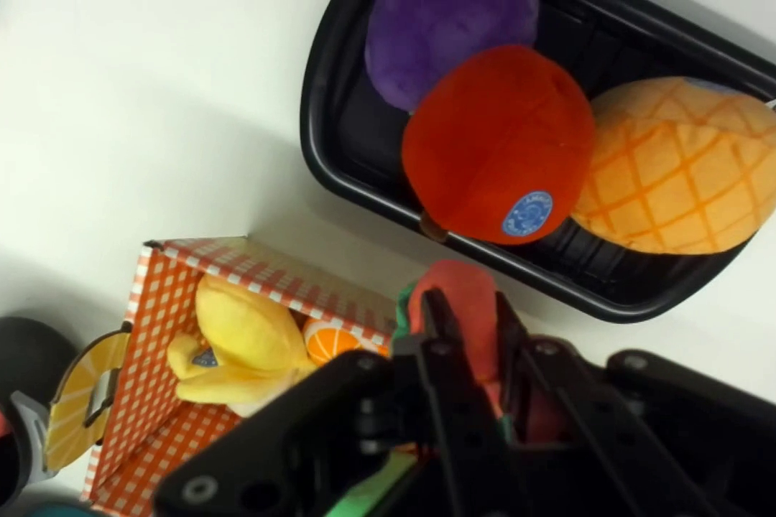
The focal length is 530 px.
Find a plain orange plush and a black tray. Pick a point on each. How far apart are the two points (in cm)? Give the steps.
Plain orange plush: pixel (499, 131), depth ~ 19.3 cm
Black tray: pixel (621, 42), depth ~ 27.5 cm
Offset in the image plane ~ 10.8 cm
Depth offset = 27.5 - 19.3 = 8.2 cm
Distance = sqrt(offset in the image plane**2 + depth offset**2) = sqrt(10.8**2 + 8.2**2) = 13.6 cm
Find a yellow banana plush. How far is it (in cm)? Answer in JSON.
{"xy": [247, 325], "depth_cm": 28.5}
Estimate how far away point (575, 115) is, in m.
0.200
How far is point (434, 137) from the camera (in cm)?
20.6
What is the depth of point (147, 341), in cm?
28.6
